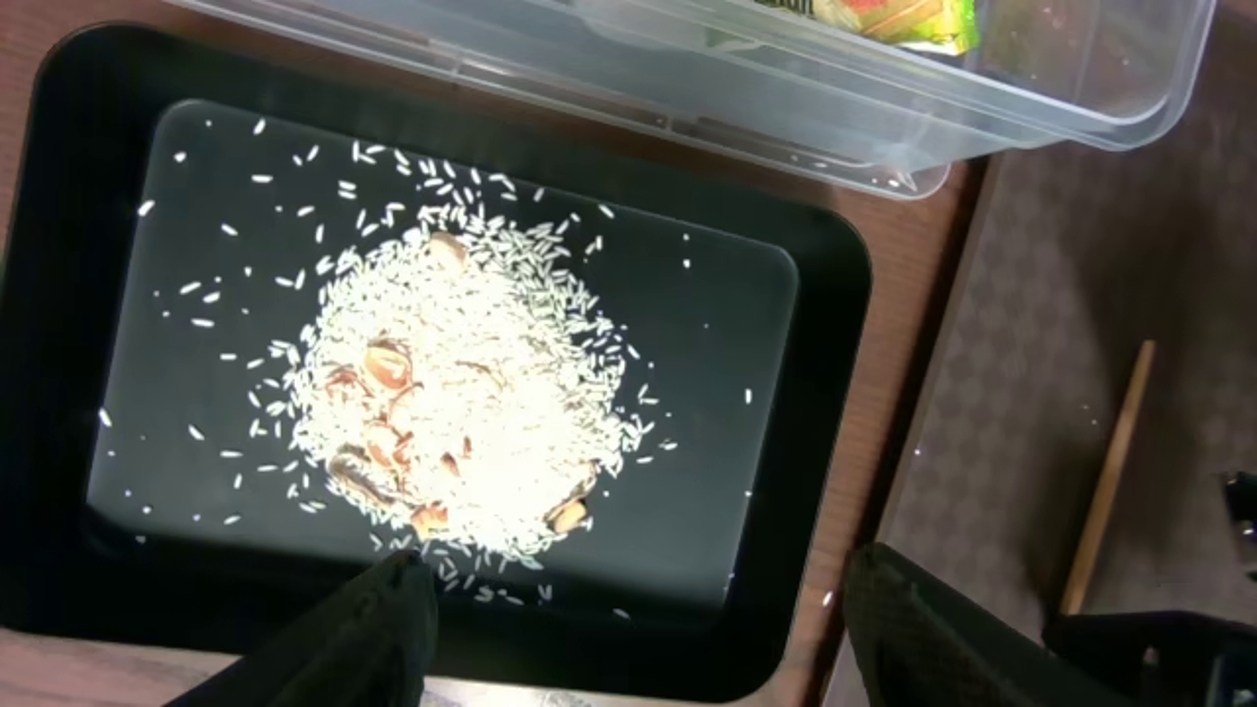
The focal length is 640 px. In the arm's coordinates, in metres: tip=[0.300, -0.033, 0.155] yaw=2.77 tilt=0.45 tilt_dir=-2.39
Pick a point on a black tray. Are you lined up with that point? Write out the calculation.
Black tray: at (185, 592)
Where the gripper would land: (549, 418)
Error right in the image ≈ -0.131 m
Error up in the image ≈ -0.062 m
Image right, in the arm's axes = (cos(yaw), sin(yaw)) = (cos(2.77), sin(2.77)) = (-0.932, 0.363)
Image up, in the arm's axes = (-sin(yaw), cos(yaw)) = (-0.363, -0.932)
Move = error right * image right + error up * image up = -0.131 * (-0.932, 0.363) + (-0.062) * (-0.363, -0.932) = (0.145, 0.010) m
New position = tip + move = (0.300, -0.033) + (0.145, 0.010) = (0.445, -0.023) m
Distance to move = sqrt(0.145^2 + 0.010^2) = 0.145 m
Lined up (within 0.02 m)? 0.145 >= 0.02, so no
